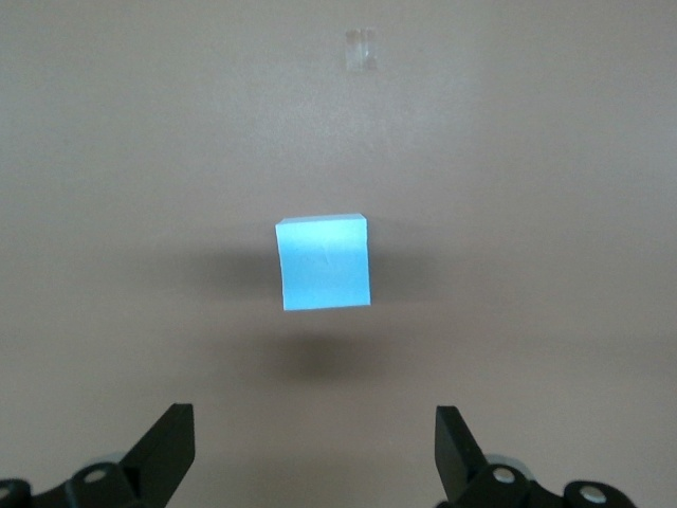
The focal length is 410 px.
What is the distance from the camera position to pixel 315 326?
346mm

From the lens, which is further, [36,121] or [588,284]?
[588,284]

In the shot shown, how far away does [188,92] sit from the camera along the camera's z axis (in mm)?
307

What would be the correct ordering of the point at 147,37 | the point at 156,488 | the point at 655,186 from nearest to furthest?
the point at 156,488, the point at 147,37, the point at 655,186

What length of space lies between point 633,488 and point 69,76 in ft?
1.984

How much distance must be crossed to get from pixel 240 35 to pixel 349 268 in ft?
0.625

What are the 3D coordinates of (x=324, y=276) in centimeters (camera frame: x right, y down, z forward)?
(-1.2, 1.2, 28.1)

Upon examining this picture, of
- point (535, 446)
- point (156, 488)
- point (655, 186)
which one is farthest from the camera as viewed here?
point (535, 446)

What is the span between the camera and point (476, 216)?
13.20 inches

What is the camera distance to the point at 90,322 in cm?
33.6

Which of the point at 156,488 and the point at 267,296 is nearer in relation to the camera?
the point at 156,488

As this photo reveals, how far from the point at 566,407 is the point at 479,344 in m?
0.107

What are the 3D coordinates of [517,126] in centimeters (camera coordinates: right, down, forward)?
(14.0, -10.5, 32.3)

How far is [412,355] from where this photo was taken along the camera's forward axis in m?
0.355

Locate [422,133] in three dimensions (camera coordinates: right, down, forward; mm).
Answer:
(63, -98, 321)

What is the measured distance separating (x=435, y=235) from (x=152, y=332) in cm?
24.8

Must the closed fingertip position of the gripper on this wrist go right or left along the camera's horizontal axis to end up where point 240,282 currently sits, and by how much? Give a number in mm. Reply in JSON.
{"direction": "left", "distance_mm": 73}

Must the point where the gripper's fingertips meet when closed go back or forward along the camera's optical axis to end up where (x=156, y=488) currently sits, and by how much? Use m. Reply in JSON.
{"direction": "back", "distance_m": 0.045}

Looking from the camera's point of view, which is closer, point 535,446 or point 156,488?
point 156,488

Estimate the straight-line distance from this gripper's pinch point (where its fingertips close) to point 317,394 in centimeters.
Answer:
20.2

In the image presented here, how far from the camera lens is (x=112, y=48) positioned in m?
0.299

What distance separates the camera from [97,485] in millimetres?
100

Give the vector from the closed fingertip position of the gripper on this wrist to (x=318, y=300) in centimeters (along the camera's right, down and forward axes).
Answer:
(-0.5, -3.4, 12.0)

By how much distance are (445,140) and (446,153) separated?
0.035 ft

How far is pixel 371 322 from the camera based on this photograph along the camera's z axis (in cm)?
34.8

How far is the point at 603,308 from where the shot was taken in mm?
356

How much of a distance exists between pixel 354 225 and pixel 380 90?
0.375ft
